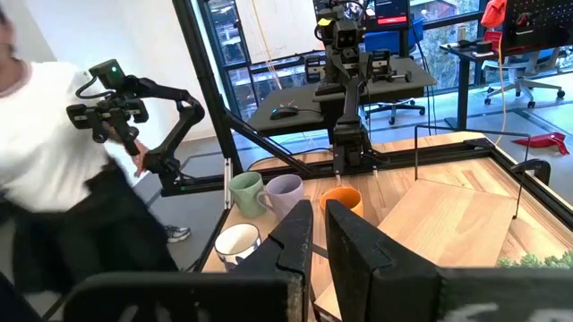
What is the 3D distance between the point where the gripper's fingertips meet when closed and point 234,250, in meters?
0.463

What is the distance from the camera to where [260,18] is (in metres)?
3.070

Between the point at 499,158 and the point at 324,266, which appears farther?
the point at 499,158

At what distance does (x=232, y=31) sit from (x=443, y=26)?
2.340 metres

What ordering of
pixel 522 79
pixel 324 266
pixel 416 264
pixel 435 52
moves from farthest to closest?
1. pixel 435 52
2. pixel 522 79
3. pixel 324 266
4. pixel 416 264

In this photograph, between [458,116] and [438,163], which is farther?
[458,116]

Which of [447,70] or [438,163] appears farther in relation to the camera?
[447,70]

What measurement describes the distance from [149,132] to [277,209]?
313.2 cm

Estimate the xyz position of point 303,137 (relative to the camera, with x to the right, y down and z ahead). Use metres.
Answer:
(0.046, -0.101, 1.233)

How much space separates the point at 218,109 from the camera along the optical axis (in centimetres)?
80.6

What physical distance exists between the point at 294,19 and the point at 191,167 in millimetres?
1899

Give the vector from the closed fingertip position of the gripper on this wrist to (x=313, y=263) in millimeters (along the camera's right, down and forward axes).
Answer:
(33, 187, 474)

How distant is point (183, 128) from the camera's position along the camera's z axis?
0.888 m

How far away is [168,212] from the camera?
253.8cm

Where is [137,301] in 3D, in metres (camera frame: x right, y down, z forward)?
(-0.019, 0.017, 0.035)

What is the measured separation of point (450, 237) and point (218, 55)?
354.3cm

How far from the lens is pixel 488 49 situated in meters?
2.024

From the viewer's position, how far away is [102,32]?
284.3 cm

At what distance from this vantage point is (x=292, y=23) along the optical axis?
3.015 meters

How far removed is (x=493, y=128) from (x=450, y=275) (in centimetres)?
310.3

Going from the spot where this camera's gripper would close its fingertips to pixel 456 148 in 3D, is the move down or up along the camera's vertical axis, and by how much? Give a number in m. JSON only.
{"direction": "up", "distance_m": 0.057}

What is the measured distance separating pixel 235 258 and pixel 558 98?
360.3 centimetres

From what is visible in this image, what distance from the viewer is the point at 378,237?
0.073 m

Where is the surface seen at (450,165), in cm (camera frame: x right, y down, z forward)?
(43.4, 1.1, 79.1)

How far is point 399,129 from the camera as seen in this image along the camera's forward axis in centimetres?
291.9

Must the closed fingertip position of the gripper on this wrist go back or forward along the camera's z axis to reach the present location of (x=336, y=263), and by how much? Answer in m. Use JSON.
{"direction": "back", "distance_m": 0.022}

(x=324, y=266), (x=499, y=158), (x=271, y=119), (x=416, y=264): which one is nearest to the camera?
(x=416, y=264)
